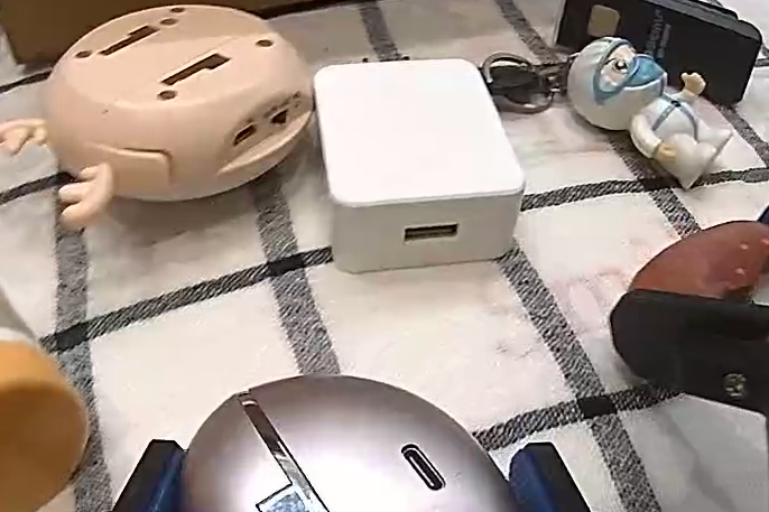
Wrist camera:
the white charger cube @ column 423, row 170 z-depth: 15.1 centimetres
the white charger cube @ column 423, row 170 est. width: 4.4 centimetres
